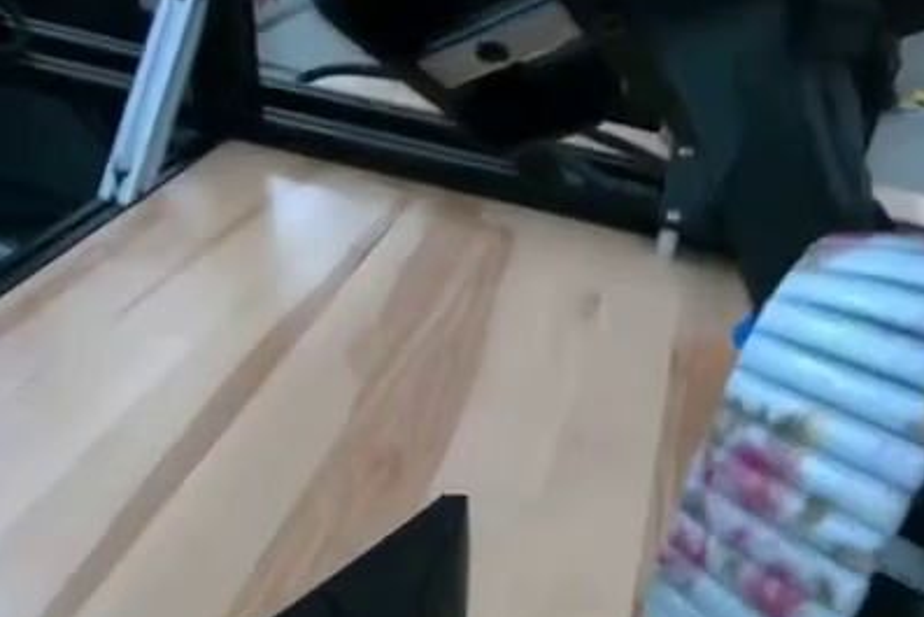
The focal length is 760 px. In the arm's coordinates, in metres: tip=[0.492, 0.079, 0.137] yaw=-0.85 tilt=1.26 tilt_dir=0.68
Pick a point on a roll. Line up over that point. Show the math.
Roll: pixel (825, 490)
Where the gripper would land: below the picture
Offset right in the picture ≈ 0.014 m
Offset up in the picture ≈ -0.023 m, after correcting for the viewing angle (in raw pixels, the point is above the landing spot)
Picture right, in the arm's axes = (cos(yaw), sin(yaw)) = (cos(-0.85), sin(-0.85)) = (0.660, -0.751)
Picture up, in the arm's axes = (-sin(yaw), cos(yaw)) = (0.751, 0.660)
Move = offset right * picture right + offset up * picture up = 0.014 * (0.660, -0.751) + (-0.023) * (0.751, 0.660) = (-0.008, -0.026) m
Target = tip + move = (0.492, 0.079) + (-0.008, -0.026) = (0.484, 0.053) m
Distance to move = sqrt((-0.008)^2 + (-0.026)^2) = 0.027 m
Lined up before the move (within 0.02 m)? 0.027 >= 0.02, so no
